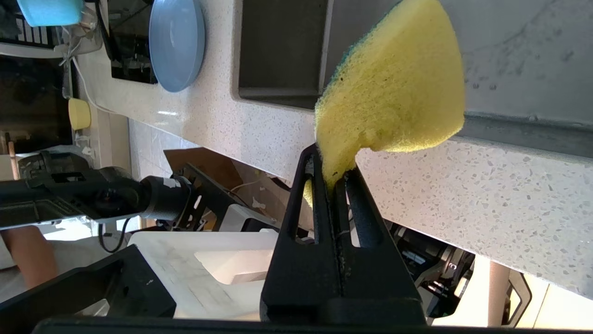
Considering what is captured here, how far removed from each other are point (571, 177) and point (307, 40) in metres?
0.503

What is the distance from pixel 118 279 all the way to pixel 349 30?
558 mm

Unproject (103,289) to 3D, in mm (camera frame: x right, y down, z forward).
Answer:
(-171, 110, 264)

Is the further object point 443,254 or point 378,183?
point 443,254

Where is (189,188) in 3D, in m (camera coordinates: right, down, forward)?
(-0.221, 0.046, 0.619)

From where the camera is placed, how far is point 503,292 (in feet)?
2.785

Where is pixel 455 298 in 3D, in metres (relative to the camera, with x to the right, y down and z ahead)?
(0.516, 0.426, 0.949)

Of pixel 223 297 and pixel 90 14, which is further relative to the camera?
pixel 90 14

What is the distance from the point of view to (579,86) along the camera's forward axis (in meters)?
0.352

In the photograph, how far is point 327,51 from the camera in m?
0.627

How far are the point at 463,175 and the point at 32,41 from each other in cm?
133.8

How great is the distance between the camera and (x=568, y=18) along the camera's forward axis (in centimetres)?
35.6

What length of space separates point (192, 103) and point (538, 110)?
552 millimetres

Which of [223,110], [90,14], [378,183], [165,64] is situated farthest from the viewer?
[90,14]

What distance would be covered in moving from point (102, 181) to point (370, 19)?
55.7 centimetres

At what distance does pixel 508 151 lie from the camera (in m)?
0.239

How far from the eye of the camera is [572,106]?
0.356 metres

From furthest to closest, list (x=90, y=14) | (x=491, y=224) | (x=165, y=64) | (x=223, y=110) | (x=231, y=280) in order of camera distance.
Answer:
(x=90, y=14)
(x=165, y=64)
(x=223, y=110)
(x=231, y=280)
(x=491, y=224)

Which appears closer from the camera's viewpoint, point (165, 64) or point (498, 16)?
point (498, 16)

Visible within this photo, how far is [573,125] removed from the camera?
0.356 meters

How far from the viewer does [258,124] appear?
449mm

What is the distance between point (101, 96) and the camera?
0.954 meters

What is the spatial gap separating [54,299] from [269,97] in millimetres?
389
